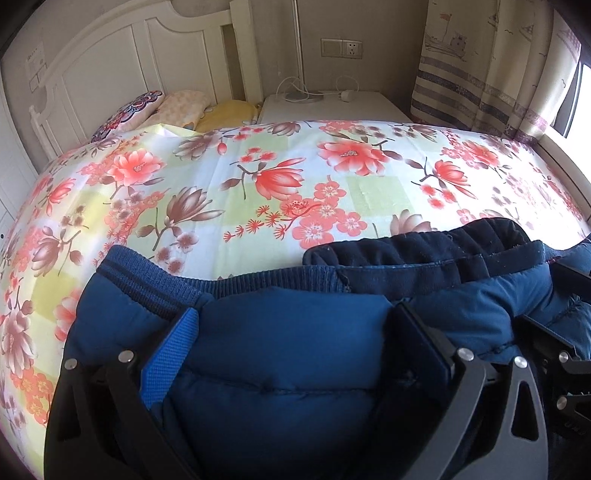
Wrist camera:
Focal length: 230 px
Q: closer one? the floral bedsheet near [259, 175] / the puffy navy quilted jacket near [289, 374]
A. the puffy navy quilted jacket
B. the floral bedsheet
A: A. the puffy navy quilted jacket
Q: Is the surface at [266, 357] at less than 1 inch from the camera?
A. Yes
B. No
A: B. No
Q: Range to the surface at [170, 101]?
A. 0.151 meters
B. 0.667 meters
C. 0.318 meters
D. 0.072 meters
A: B. 0.667 meters
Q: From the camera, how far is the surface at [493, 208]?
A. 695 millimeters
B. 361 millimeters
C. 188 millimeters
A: C. 188 millimeters
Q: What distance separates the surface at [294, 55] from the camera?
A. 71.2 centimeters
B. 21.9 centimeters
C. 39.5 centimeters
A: A. 71.2 centimeters
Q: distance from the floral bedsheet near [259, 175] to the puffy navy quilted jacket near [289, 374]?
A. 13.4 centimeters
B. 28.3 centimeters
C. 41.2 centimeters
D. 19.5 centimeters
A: D. 19.5 centimeters
